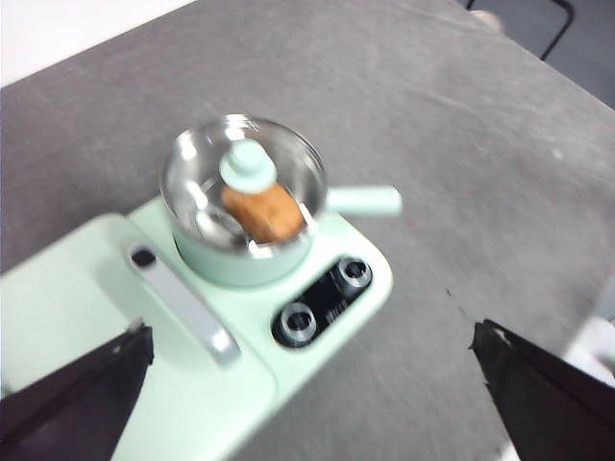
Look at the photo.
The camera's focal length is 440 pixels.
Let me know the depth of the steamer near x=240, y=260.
~0.384 m.
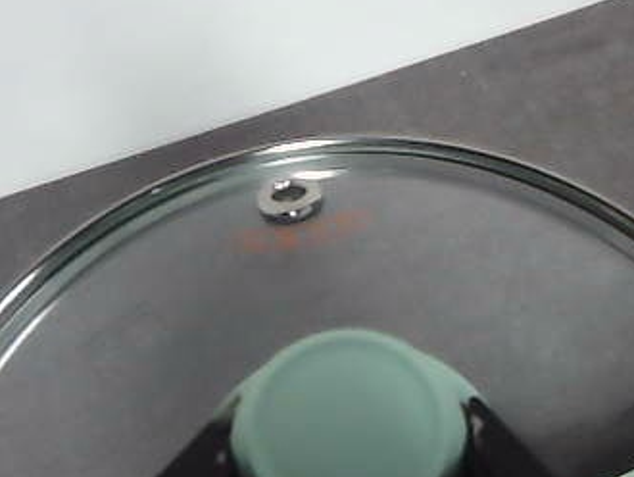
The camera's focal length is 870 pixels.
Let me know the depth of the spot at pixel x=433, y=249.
~0.179 m.
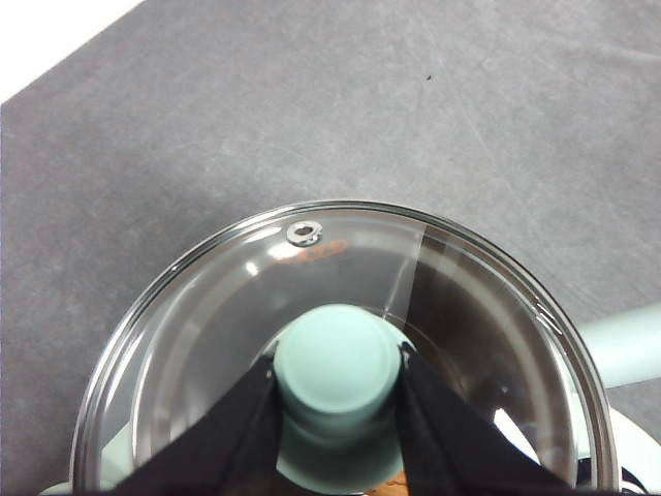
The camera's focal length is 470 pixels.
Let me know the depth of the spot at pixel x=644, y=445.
~0.240 m.
